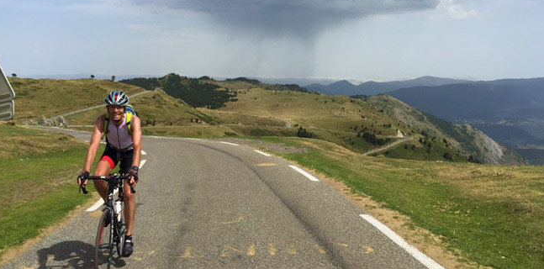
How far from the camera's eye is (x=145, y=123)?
75.5 m

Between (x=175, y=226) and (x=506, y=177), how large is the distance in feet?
45.1

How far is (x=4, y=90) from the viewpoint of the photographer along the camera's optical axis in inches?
286

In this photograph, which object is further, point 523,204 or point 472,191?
point 472,191

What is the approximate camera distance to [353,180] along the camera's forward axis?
13.6 meters

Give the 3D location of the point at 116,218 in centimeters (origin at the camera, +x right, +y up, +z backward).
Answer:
(-252, -136, -566)

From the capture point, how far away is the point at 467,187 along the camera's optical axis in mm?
13623

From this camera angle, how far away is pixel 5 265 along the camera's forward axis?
5.66 meters

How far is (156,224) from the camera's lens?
7551 millimetres

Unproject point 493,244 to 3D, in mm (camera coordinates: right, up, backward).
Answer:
(4673, -2320, -7403)

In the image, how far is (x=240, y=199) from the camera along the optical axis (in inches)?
369

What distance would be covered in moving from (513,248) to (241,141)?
21394 mm

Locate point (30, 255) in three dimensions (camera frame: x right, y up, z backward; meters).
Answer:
(-4.17, -2.09, -6.04)

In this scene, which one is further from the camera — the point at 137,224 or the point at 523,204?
the point at 523,204

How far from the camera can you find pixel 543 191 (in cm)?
1110

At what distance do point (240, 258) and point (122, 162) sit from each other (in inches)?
111

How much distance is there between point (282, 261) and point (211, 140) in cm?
2443

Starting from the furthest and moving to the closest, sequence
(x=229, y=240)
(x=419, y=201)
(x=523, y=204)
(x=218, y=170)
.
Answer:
(x=218, y=170) > (x=419, y=201) > (x=523, y=204) > (x=229, y=240)

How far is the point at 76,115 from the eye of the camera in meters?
71.8

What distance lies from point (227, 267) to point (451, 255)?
374cm

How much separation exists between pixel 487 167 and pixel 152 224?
16.7 metres

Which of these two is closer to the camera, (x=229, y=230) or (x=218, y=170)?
(x=229, y=230)

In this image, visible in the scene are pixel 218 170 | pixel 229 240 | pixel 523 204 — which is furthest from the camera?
pixel 218 170
